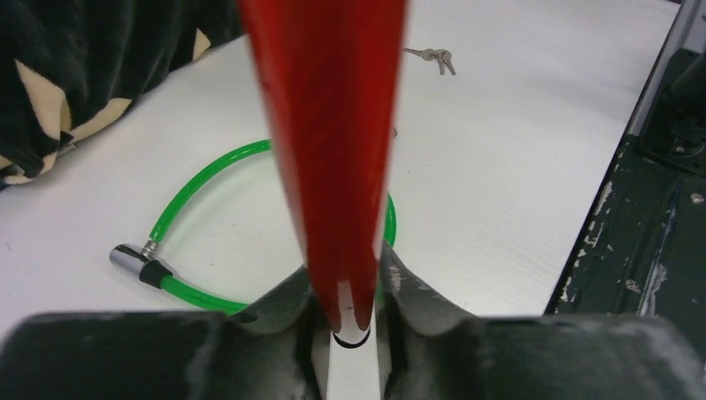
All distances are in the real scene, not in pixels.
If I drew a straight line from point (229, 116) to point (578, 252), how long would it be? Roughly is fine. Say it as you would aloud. Forty centimetres.
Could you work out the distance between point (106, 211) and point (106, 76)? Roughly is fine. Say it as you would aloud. Fourteen centimetres.
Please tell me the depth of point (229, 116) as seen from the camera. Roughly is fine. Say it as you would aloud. Forty-two centimetres.
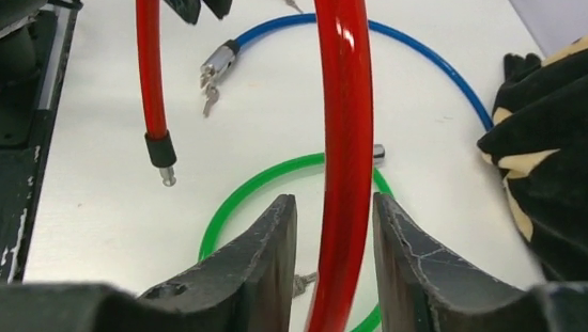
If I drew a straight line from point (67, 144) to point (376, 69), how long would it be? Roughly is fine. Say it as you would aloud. Thirty-eight centimetres.
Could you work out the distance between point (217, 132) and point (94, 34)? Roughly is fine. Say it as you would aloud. Twenty centimetres.
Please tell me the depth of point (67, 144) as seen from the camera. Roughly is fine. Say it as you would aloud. Forty-eight centimetres.
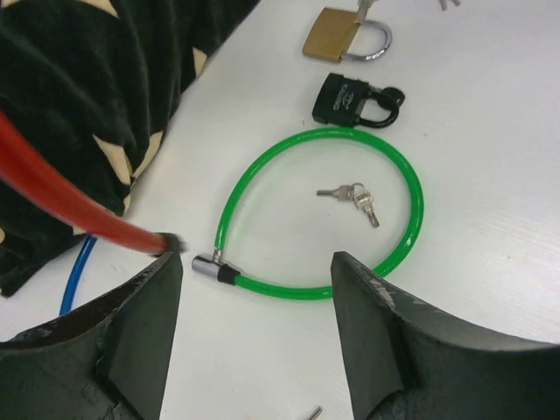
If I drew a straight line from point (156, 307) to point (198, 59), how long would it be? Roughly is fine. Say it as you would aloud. Forty-seven centimetres.
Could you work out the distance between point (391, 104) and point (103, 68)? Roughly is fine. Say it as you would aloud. Thirty-two centimetres.
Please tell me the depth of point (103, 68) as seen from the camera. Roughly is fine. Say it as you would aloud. Forty-one centimetres.
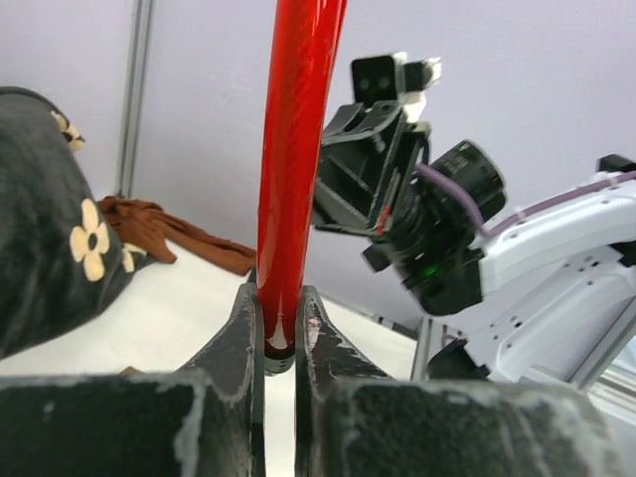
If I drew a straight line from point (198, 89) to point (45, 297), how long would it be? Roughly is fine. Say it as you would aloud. Fifty-one centimetres.
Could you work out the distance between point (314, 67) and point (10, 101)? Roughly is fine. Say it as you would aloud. Sixty-seven centimetres.
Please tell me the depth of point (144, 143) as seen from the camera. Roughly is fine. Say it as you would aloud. Ninety-three centimetres.
